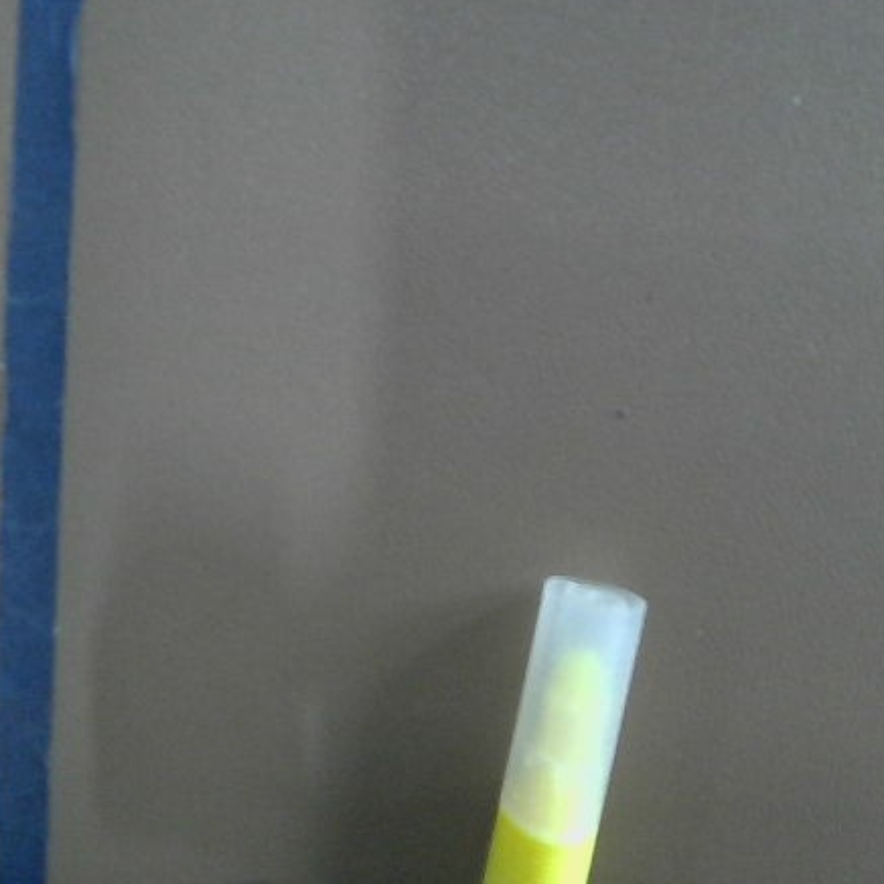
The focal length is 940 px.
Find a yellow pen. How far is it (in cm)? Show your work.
Pixel: (588, 621)
Opposite edges: (516, 727), (613, 748)
Size in the image = √((613 − 516)² + (748 − 727)²) = 99 px
Real size ≈ 1.5 cm
Depth = focal length × real size / size in the image = 940 × 1.5 / 99 = 14.2 cm
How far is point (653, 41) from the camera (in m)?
0.147
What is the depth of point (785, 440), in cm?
15.0
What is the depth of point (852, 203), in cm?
14.8
